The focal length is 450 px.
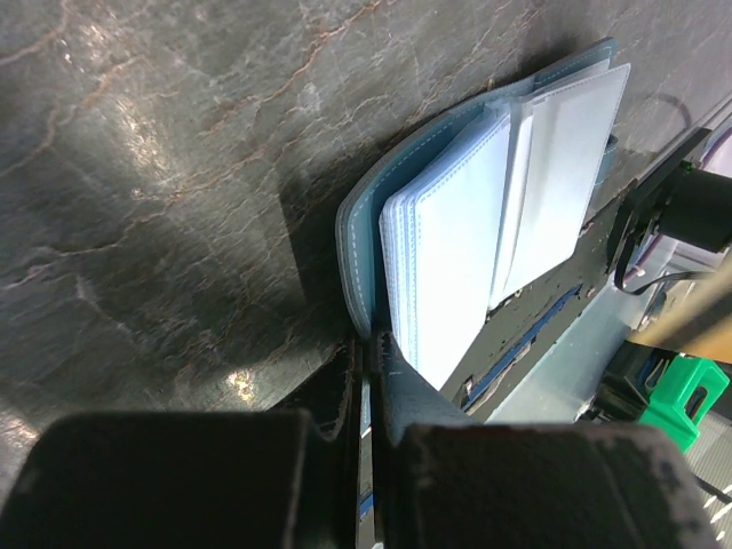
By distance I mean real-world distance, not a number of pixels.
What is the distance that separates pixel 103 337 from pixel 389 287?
0.221 ft

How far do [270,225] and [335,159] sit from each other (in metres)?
0.023

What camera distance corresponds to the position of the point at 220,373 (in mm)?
116

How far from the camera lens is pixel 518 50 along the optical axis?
0.149 metres

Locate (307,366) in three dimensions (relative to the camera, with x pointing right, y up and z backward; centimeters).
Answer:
(-2.1, -2.9, -14.3)

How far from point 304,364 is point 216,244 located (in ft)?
0.187

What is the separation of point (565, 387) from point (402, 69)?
1.657ft

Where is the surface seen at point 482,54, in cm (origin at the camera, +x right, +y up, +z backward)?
(3.3, 6.7, -13.5)

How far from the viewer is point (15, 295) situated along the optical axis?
0.074m

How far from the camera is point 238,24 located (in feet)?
0.263

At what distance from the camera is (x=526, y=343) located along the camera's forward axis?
1.023 feet

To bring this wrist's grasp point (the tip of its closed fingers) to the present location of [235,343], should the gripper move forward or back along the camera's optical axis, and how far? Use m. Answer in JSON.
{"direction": "back", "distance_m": 0.034}

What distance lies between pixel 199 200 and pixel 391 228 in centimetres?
4.3

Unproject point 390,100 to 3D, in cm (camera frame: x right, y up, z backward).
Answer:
(0.5, 4.6, -11.6)

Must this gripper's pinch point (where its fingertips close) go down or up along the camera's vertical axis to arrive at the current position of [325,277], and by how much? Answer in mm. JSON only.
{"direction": "up", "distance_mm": 19}

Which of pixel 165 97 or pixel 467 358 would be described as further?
pixel 467 358

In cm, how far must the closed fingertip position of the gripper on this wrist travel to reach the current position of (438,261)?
3.7

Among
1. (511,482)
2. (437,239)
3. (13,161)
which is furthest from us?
(437,239)

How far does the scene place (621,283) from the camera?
43.3cm

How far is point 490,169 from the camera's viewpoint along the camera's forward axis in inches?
5.45

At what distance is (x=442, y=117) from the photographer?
13.0 centimetres

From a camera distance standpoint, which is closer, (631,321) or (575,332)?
(575,332)

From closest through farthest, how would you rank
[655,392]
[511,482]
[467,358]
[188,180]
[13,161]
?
[511,482], [13,161], [188,180], [467,358], [655,392]

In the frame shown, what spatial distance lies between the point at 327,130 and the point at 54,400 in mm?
81

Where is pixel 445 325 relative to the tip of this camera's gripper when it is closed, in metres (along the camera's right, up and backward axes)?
(0.027, 0.002, -0.008)

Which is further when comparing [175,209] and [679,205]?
[679,205]

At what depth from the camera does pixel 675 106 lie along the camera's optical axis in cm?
33.5
